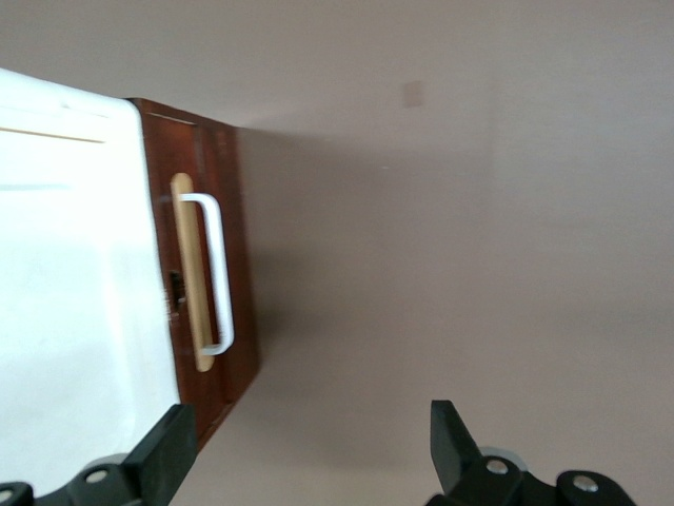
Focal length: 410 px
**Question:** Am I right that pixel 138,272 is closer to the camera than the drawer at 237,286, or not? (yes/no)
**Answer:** Yes

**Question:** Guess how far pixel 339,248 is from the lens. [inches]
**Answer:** Approx. 21.7in

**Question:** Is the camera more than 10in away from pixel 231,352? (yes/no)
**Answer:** Yes

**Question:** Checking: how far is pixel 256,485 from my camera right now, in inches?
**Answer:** Approx. 25.9in

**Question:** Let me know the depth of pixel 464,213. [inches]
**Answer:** Approx. 20.4in

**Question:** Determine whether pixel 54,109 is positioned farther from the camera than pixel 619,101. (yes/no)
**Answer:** No

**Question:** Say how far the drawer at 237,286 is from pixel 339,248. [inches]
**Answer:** Approx. 5.6in

